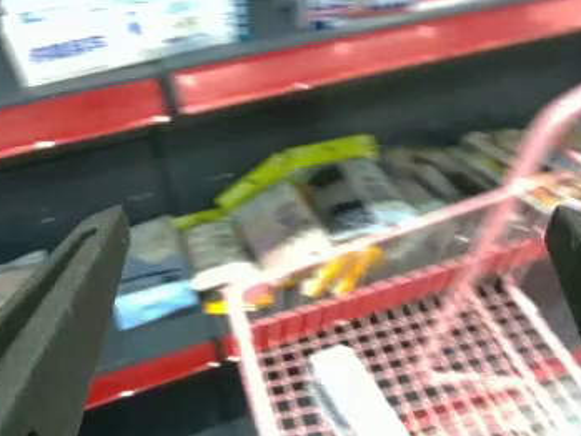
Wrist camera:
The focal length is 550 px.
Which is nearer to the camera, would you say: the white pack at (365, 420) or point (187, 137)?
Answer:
white pack at (365, 420)
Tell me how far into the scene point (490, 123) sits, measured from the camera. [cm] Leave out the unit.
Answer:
109.8
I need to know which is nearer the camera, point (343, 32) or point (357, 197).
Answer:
point (343, 32)
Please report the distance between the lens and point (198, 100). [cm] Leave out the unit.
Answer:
51.7
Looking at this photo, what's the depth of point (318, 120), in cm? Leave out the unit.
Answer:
97.1
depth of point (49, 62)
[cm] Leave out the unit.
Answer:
48.6
